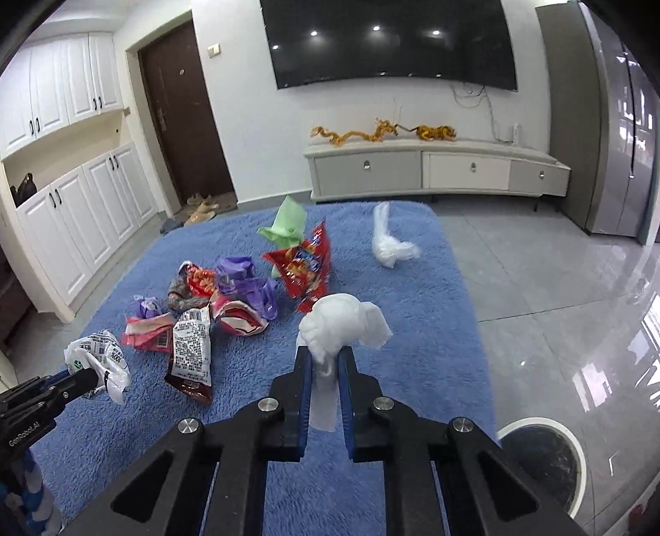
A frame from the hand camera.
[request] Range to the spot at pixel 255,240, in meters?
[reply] About 0.410 m.
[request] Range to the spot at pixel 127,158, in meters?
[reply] About 1.712 m.
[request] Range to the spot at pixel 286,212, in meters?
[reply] About 0.328 m.
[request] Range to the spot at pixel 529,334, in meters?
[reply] About 0.670 m.
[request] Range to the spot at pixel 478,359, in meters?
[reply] About 0.185 m.
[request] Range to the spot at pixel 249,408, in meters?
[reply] About 0.074 m.
